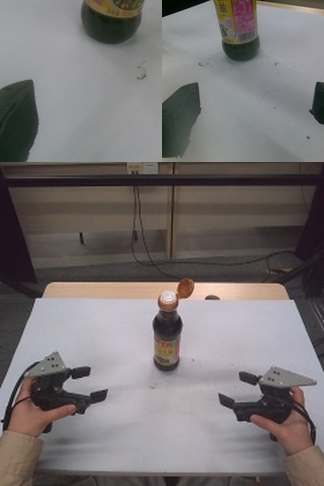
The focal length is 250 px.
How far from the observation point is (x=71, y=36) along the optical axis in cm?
27.1

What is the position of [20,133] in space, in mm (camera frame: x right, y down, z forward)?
(-19, 17, 82)

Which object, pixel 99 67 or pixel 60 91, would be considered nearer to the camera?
pixel 60 91

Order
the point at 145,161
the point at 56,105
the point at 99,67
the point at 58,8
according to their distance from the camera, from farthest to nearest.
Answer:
1. the point at 58,8
2. the point at 99,67
3. the point at 56,105
4. the point at 145,161

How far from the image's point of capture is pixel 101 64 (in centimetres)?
24.6

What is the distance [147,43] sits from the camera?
27.9 centimetres

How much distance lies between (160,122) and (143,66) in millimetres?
68

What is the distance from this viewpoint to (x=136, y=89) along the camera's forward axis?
8.94 inches

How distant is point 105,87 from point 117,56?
4.7cm

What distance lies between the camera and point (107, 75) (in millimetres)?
236

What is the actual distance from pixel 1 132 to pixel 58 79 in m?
0.155

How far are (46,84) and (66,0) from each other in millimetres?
145

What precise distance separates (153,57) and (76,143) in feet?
0.437

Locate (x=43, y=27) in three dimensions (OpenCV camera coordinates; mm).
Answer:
(-40, -58, 276)

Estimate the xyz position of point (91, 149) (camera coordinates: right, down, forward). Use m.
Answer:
(0.008, 0.050, 0.182)

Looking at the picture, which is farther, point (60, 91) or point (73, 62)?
point (73, 62)

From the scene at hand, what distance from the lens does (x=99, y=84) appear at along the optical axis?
0.747 ft

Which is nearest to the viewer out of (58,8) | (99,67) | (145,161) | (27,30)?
(145,161)

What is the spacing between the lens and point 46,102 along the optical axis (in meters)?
0.207

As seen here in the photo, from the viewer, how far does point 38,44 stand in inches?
10.07

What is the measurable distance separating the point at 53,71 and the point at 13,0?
4.94 inches

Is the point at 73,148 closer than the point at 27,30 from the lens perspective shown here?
Yes

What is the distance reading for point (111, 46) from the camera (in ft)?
0.876
